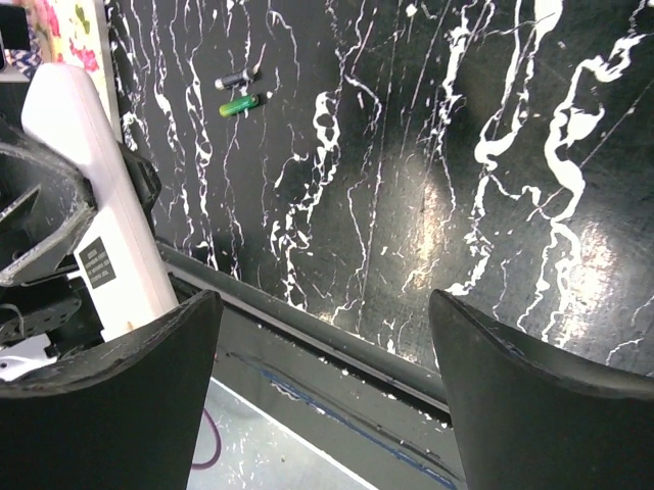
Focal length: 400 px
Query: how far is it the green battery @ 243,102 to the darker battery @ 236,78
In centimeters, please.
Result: 2.1 centimetres
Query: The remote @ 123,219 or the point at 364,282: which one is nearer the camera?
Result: the remote @ 123,219
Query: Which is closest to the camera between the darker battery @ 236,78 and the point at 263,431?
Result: the darker battery @ 236,78
